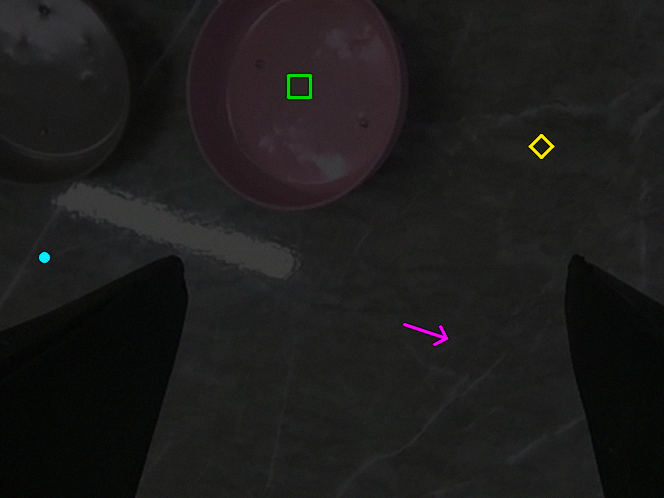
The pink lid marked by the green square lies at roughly 32.7 centimetres from the camera.
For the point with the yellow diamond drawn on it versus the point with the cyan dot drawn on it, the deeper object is the point with the cyan dot drawn on it.
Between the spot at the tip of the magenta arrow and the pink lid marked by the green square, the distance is 14.7 centimetres.
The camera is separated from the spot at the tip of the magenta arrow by 34.1 centimetres.
